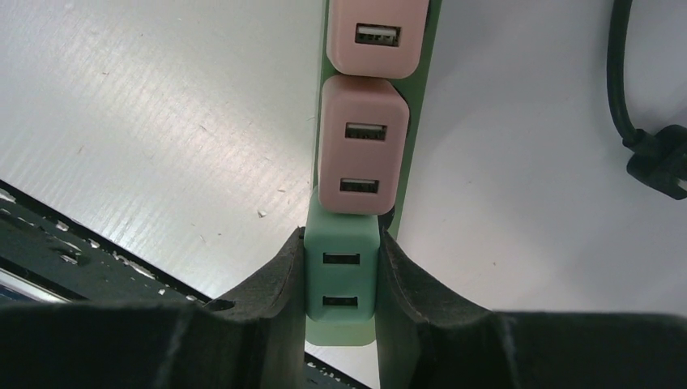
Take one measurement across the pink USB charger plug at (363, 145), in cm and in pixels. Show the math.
Real size ≈ 2.6 cm
Opposite edges: (319, 142), (402, 148)
Size in pixels = √((402 − 319)² + (148 − 142)²) = 83 px
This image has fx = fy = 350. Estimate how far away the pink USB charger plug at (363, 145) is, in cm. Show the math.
Distance = focal length × real size ÷ size in pixels = 350 × 2.6 ÷ 83 = 11.0 cm
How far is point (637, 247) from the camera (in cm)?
23.7
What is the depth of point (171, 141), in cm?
17.8
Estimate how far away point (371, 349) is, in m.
0.26
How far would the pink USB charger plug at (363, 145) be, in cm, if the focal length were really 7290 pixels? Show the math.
Distance = focal length × real size ÷ size in pixels = 7290 × 2.6 ÷ 83 = 228.4 cm
